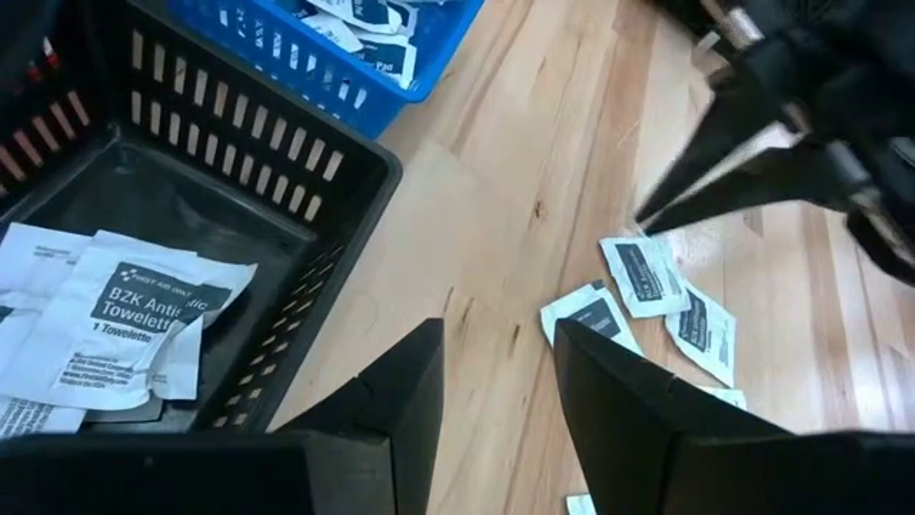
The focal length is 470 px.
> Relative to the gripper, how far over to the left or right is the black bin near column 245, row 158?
Left 8.9 centimeters.
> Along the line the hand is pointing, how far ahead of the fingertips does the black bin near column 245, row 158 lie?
About 7.3 centimeters.
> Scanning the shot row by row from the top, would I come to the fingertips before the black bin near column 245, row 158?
No.
